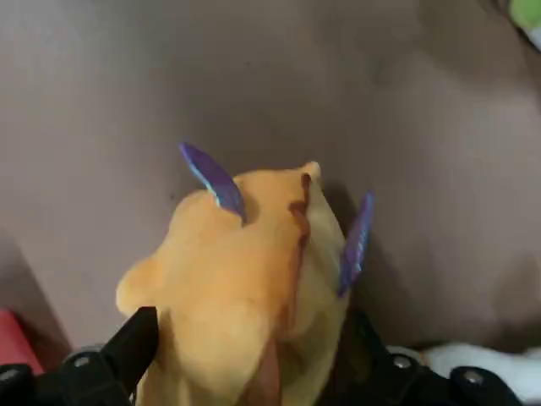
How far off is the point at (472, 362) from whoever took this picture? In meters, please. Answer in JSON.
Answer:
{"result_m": 0.293}
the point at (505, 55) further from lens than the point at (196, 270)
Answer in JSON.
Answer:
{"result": true}
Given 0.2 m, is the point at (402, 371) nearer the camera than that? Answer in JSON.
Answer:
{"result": true}
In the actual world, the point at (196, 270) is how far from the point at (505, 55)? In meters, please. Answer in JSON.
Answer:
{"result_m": 0.333}
